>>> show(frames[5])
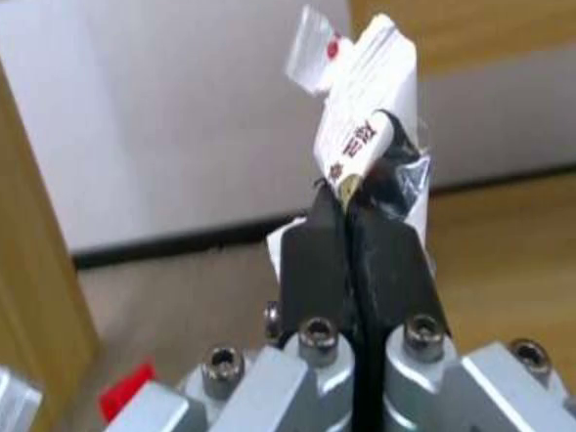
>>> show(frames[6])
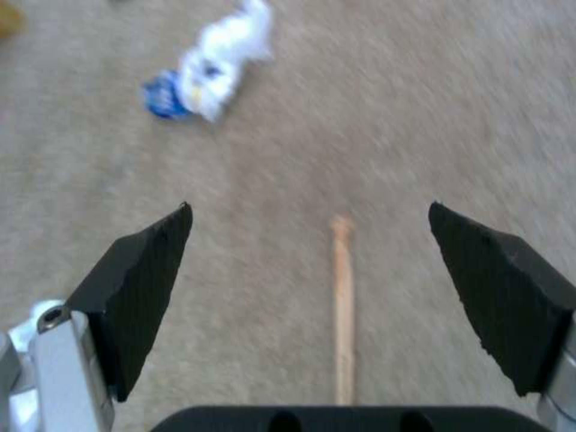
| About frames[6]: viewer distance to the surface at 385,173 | 29.9 cm |
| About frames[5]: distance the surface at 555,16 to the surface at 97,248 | 117.8 cm |
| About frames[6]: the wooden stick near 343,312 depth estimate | 29.1 cm |
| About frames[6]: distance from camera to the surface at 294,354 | 30.1 cm |
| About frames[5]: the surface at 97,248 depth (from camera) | 130.6 cm |
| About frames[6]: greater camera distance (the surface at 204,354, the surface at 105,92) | the surface at 105,92 |
